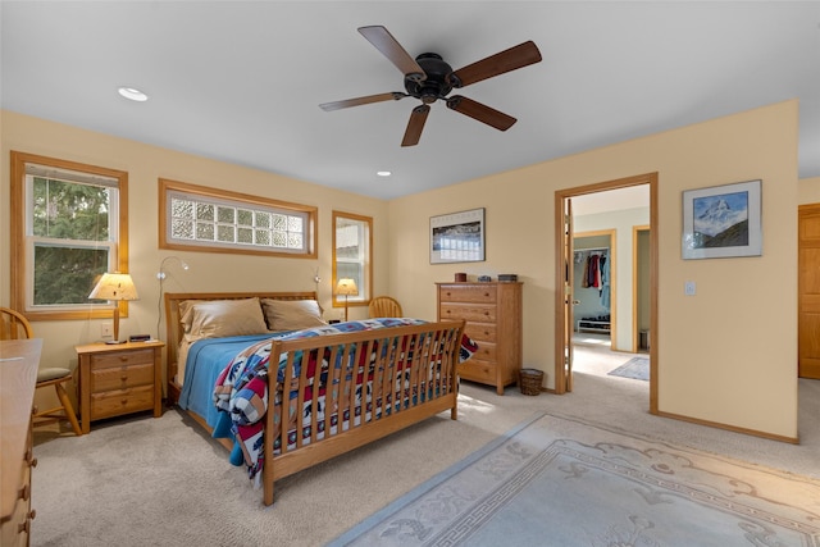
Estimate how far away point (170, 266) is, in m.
3.564
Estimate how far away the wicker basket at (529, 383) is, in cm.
378.9
